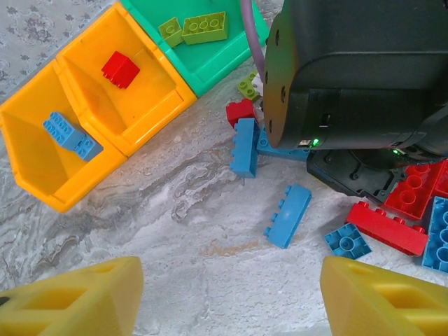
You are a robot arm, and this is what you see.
**Moving forward 20cm along where it's aimed, does the hand stay short of the containers at [150, 97]?**
yes

**To get my fingers lined up with the containers at [150, 97], which way and how far do I move sideways? Measure in centimeters.**
left 12.1

